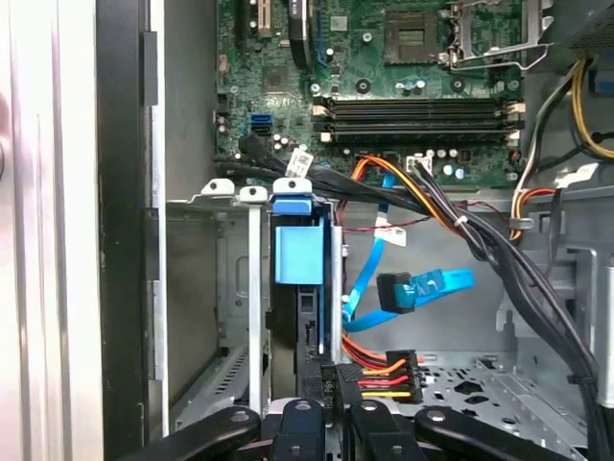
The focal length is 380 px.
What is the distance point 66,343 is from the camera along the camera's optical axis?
35.1 cm

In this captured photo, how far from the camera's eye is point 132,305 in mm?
161

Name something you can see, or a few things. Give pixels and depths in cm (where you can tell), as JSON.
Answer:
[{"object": "cables", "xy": [384, 371]}, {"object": "disk", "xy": [300, 251], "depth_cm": 17.2}]

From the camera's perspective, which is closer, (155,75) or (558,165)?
(155,75)

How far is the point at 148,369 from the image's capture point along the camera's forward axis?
0.166m

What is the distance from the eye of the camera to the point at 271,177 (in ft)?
0.836

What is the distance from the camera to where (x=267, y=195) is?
0.172m

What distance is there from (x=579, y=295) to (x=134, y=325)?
1.054 ft

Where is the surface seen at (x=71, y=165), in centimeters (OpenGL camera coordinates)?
(-21.4, 6.3, -34.5)

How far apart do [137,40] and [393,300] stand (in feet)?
0.595

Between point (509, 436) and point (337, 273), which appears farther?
point (337, 273)

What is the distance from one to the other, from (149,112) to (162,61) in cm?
2.3

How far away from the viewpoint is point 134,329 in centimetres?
16.1

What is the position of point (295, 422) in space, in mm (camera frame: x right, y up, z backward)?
(-3, -51, -104)

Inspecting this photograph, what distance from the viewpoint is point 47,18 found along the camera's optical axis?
343 millimetres

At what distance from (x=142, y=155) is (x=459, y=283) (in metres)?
0.166

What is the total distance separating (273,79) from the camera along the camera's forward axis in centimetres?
31.0

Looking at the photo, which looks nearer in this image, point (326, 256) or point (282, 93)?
point (326, 256)
